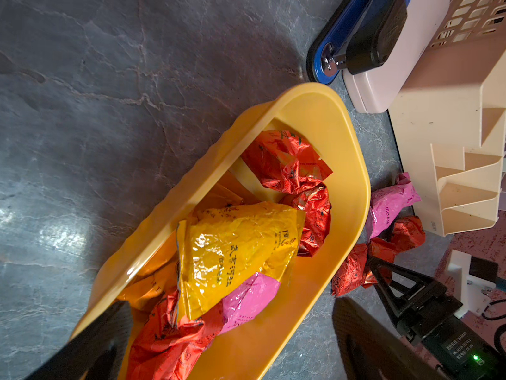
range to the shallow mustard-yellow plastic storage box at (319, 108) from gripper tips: 5.6 inches
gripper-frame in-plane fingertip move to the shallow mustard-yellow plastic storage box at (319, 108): 2.6 inches to the right, 2.6 inches up
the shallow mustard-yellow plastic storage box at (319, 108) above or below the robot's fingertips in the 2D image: above
